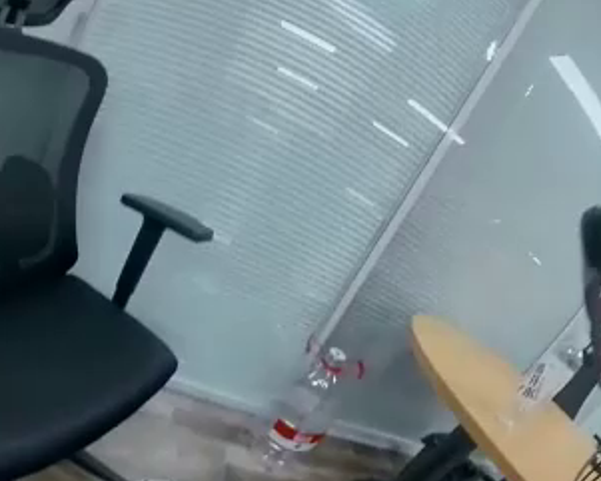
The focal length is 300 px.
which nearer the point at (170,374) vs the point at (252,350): The point at (170,374)
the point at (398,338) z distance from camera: 111.2 cm
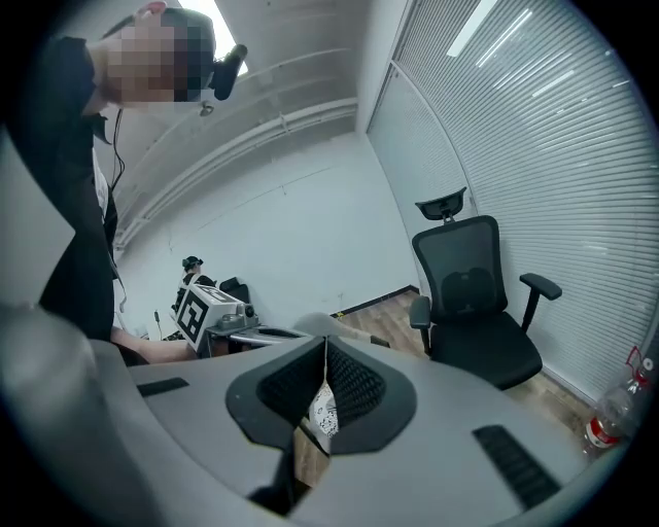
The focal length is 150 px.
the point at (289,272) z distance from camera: 228.9 cm
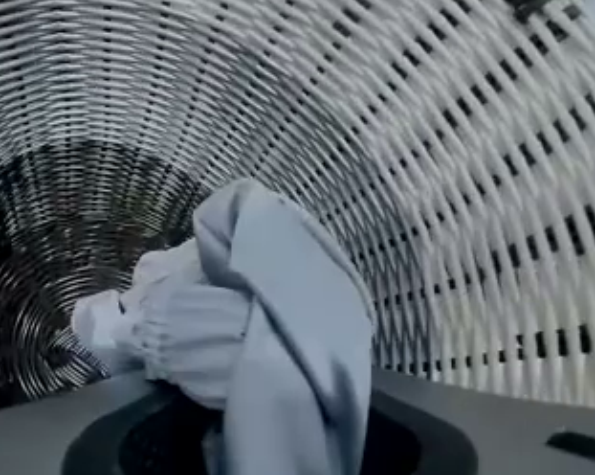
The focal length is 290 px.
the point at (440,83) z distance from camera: 12.9 cm
